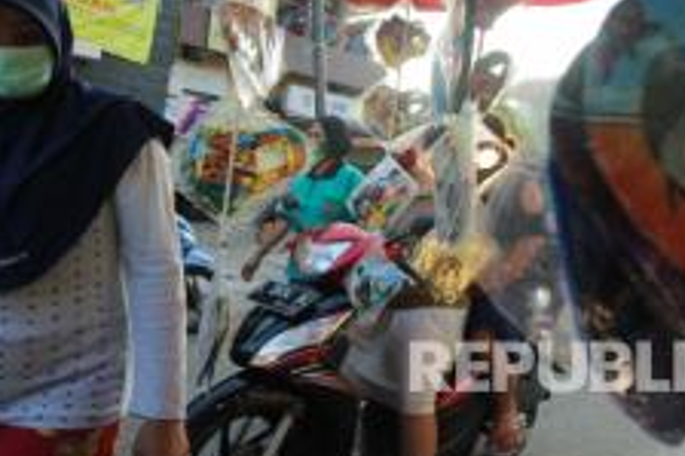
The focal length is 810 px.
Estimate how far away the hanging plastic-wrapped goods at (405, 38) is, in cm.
326.7
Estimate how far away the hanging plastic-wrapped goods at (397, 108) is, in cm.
299.9
